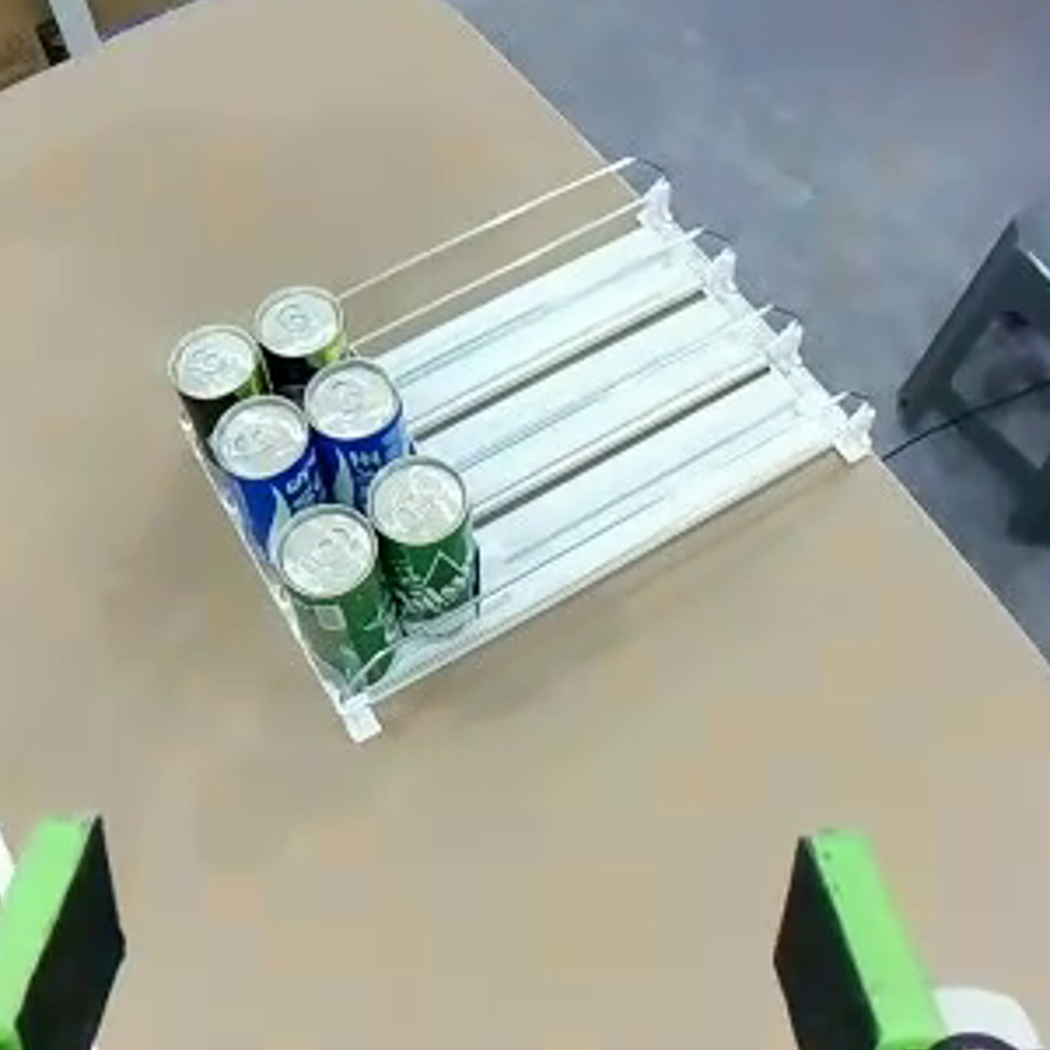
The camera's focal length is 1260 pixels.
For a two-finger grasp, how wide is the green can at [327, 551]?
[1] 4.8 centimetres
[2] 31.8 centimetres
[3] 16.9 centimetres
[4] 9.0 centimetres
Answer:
1
